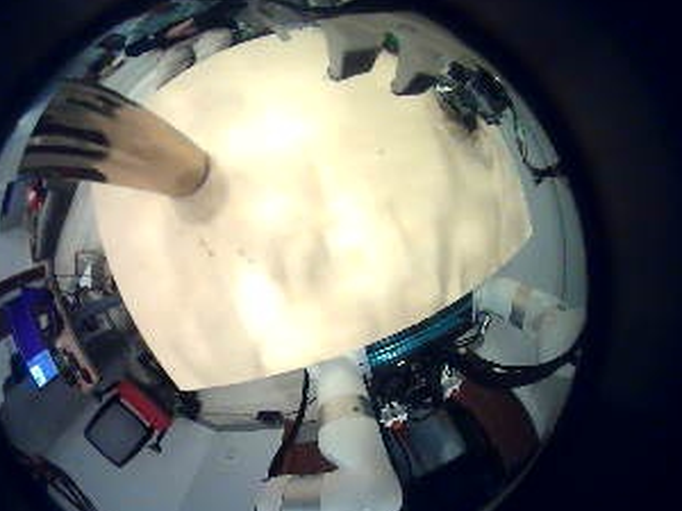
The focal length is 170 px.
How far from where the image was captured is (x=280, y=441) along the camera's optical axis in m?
0.803

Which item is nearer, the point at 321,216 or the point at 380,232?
the point at 321,216

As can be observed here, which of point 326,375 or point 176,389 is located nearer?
point 326,375

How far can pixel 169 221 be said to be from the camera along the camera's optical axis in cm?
20.2

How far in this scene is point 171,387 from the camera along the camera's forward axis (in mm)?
670

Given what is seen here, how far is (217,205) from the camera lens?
227 millimetres

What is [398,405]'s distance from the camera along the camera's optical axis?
0.455m

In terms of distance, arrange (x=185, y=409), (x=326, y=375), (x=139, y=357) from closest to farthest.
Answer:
(x=326, y=375), (x=139, y=357), (x=185, y=409)

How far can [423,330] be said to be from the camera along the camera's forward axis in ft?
1.314

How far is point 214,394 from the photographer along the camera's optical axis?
0.882 m

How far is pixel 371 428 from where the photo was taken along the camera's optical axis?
0.174 m

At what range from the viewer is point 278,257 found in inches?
10.16

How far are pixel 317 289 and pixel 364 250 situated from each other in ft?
0.328

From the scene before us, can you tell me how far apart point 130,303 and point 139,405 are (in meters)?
1.220

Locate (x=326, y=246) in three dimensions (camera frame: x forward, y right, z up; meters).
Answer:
(0.275, -0.023, 0.015)

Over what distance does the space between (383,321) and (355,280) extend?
98 mm

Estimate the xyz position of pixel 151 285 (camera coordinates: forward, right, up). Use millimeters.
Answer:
(194, -372, -44)

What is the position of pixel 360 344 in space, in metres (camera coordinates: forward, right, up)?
(0.307, 0.045, -0.164)

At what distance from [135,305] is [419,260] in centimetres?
61.4

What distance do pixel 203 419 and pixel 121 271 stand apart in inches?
79.89

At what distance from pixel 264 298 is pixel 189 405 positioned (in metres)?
1.874

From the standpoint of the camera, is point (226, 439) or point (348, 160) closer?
point (348, 160)

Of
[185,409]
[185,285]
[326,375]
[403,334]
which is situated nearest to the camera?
[185,285]
